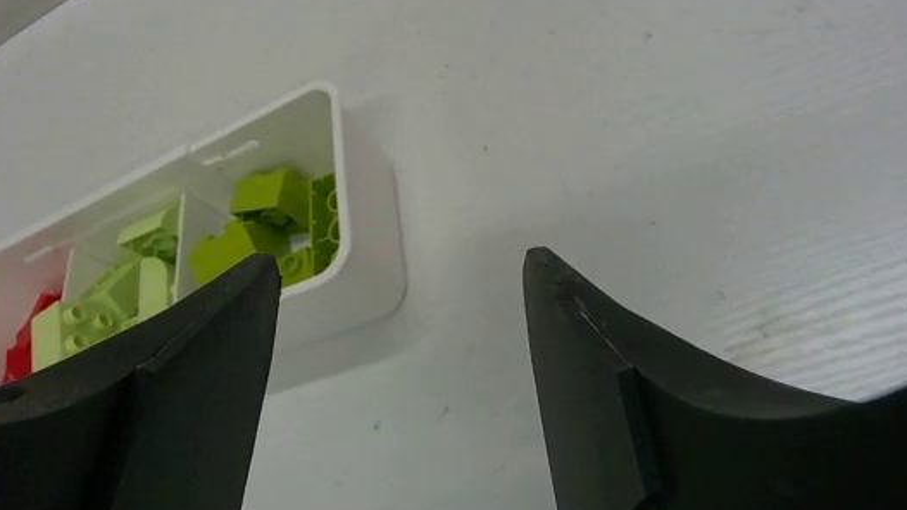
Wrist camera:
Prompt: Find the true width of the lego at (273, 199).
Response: Approx. 3.7 centimeters

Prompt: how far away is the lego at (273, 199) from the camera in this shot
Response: Approx. 32.6 centimeters

